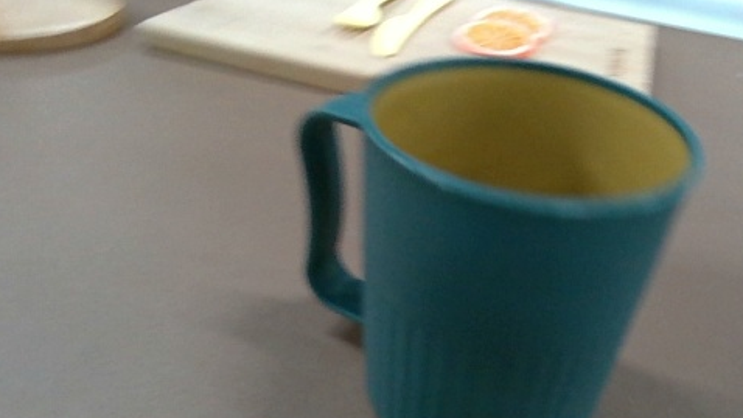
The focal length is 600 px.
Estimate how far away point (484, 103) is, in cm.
17.1
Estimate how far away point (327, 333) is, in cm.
21.3
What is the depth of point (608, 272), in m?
0.13
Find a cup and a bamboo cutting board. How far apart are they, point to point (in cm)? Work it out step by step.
Cup: at (527, 184), depth ≈ 18.1 cm
Bamboo cutting board: at (268, 27), depth ≈ 40.9 cm
Gap in the image plane ≈ 20.2 cm
Depth gap = 40.9 - 18.1 = 22.8 cm
Distance = √(gap in the image plane² + depth gap²) = √(20.2² + 22.8²) = 30.5 cm
